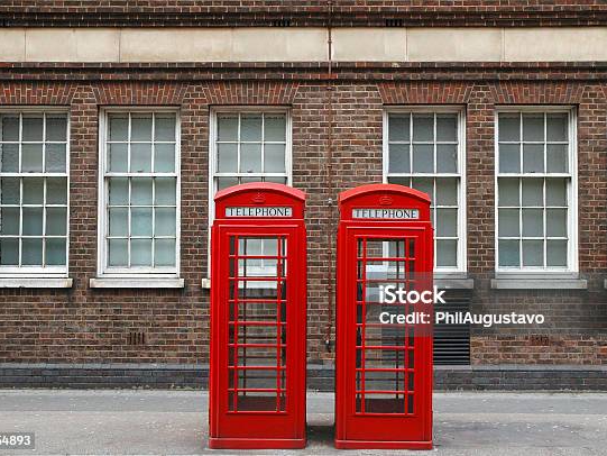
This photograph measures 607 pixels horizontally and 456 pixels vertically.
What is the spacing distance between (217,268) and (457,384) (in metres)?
5.52

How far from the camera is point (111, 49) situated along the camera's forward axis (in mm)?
13666

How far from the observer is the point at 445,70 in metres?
13.6

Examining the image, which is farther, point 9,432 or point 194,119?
point 194,119

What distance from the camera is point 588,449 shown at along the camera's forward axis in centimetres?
925

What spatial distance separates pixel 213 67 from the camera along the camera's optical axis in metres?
13.6

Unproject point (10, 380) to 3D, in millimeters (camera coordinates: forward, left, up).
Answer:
(13401, 4128, -2143)

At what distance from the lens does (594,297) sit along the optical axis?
1351 cm

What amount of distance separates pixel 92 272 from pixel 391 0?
5.77m

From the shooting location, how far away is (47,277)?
13.7 metres

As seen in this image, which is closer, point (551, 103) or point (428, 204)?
point (428, 204)

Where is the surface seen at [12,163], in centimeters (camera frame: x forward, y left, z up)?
(1394, 426, 95)

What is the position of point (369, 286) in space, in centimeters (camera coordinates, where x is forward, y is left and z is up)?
(919, -64, -57)

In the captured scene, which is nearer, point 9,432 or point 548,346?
point 9,432

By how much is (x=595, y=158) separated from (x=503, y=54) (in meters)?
1.99

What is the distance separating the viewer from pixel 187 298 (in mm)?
13610

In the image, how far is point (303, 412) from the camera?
362 inches

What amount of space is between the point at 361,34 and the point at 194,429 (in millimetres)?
6339

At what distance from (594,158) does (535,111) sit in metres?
1.08

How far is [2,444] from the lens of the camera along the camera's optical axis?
9.40 meters

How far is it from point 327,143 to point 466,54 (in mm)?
2358
